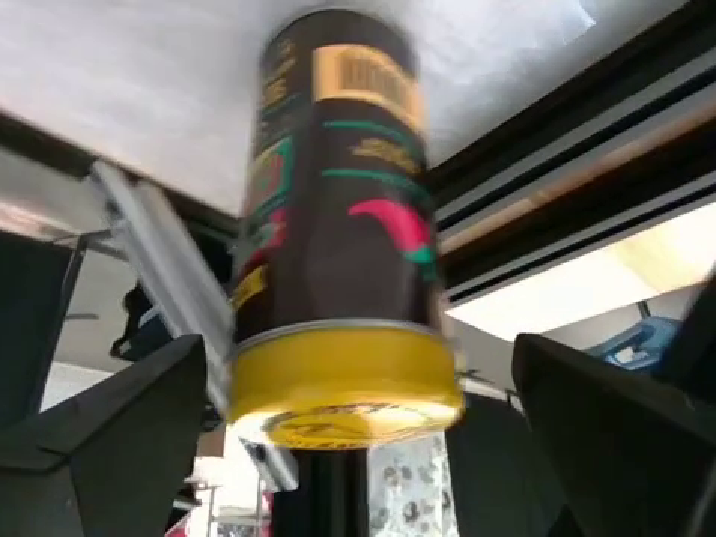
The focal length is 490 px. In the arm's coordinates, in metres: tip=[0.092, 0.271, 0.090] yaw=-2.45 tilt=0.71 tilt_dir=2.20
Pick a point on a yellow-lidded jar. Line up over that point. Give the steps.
Yellow-lidded jar: at (333, 224)
Where the gripper would land: (365, 354)
Gap right in the picture ≈ -0.009 m
Gap up in the picture ≈ 0.023 m
Picture right, in the arm's axes = (cos(yaw), sin(yaw)) = (cos(-2.45), sin(-2.45)) = (-0.770, -0.638)
Picture up, in the arm's axes = (-sin(yaw), cos(yaw)) = (0.638, -0.770)
Move = gap right · picture right + gap up · picture up = -0.009 · (-0.770, -0.638) + 0.023 · (0.638, -0.770) = (0.022, -0.012) m
Goal = tip + move = (0.092, 0.271) + (0.022, -0.012) = (0.114, 0.259) m
Length of the move = √(0.022² + (-0.012)²) = 0.025 m
Already lined up (within 0.02 m)? 0.025 ≥ 0.02, so no
